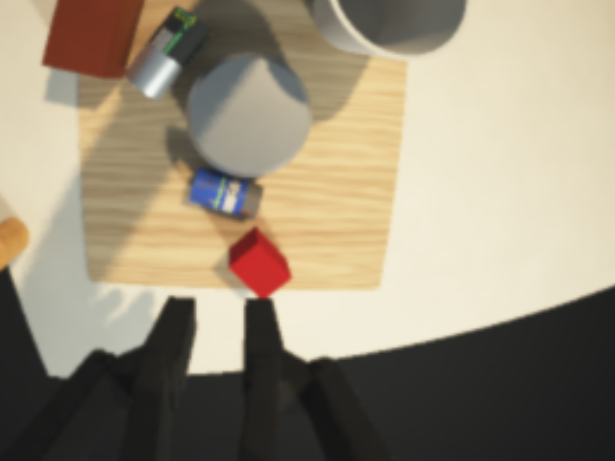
Operator: camera to the battery at <166, 53> distance pls
Robot: 0.235 metres
Operator: Less than 0.4 metres from the camera: is that where the block at <259, 263> is? (Y/N)
Robot: Y
Operator: Checking: how far is the can at <249, 114> from my camera right now?
Robot: 0.257 metres
Operator: Need depth of the cylinder at <3, 244> from the camera.
Robot: 0.250 metres
Operator: Could you estimate how far pixel <107, 322> is from the camera?
Robot: 0.331 metres
